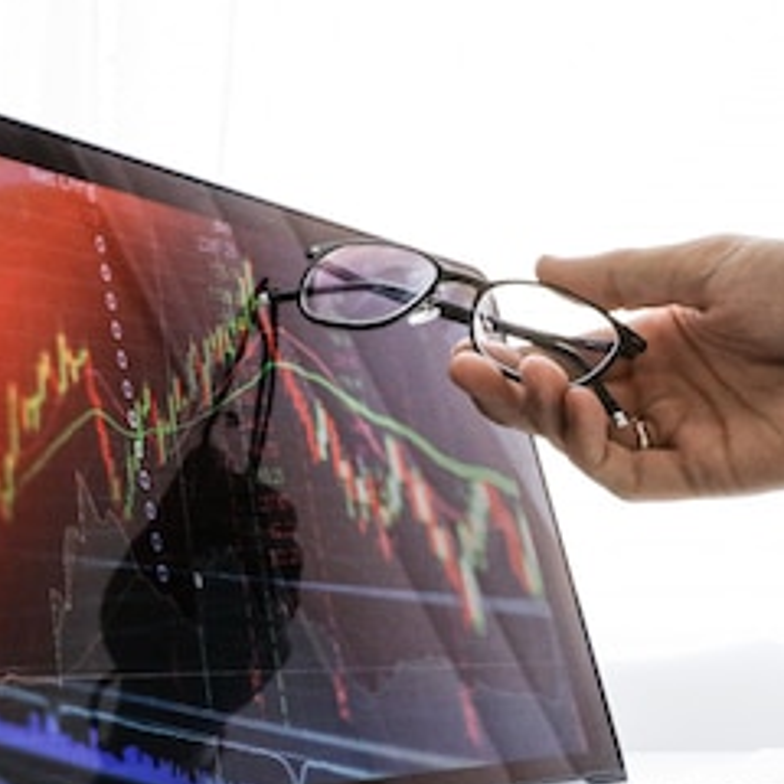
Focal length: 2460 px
closest to lens, the eyeglasses lens near (367, 285) or point (34, 713) ... point (34, 713)
point (168, 717) observed depth ... 705 millimetres
d(point (364, 759), the eyeglasses lens near (367, 285)) ... 176 millimetres
shallower of point (671, 400) and point (364, 759) ... point (364, 759)
